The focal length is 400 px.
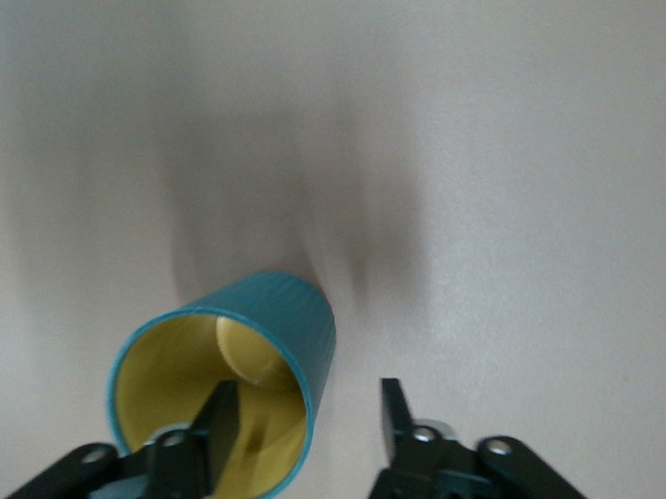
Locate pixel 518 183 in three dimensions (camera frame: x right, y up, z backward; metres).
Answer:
(0.097, 0.036, -0.212)

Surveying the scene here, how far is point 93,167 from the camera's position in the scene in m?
0.242

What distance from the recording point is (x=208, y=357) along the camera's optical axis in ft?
0.703

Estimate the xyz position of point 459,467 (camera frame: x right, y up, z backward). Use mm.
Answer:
(33, -57, -105)

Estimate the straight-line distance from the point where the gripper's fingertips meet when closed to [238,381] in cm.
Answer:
7.6

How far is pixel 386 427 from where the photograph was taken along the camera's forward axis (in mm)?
136

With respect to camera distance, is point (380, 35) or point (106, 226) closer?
point (380, 35)

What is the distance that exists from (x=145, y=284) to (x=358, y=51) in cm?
18.4

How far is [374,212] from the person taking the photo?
0.224 metres

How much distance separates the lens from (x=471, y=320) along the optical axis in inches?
8.79

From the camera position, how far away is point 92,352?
0.843ft

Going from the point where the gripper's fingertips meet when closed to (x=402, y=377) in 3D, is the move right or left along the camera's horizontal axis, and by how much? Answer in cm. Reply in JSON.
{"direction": "right", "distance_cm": 4.9}

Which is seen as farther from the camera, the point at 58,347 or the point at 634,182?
the point at 58,347

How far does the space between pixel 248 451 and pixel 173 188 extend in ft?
0.495

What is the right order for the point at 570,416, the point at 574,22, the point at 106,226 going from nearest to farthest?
the point at 574,22 < the point at 570,416 < the point at 106,226

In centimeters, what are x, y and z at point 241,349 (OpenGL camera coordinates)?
(-5.4, -5.7, -23.2)

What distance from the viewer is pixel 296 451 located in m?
0.153

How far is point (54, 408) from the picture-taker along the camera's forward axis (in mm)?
265

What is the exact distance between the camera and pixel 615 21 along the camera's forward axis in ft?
0.649

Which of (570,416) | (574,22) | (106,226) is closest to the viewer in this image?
(574,22)

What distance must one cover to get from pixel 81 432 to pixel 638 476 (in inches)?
13.34

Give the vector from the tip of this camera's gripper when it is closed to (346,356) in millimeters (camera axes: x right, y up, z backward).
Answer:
(17, -1, -71)

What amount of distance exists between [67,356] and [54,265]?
60mm

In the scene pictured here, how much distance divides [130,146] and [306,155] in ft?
0.349

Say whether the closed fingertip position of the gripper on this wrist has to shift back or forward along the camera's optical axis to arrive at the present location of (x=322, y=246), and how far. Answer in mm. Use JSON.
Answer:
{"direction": "forward", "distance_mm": 66}

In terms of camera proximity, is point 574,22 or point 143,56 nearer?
point 574,22

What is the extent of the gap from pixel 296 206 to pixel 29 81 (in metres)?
0.180
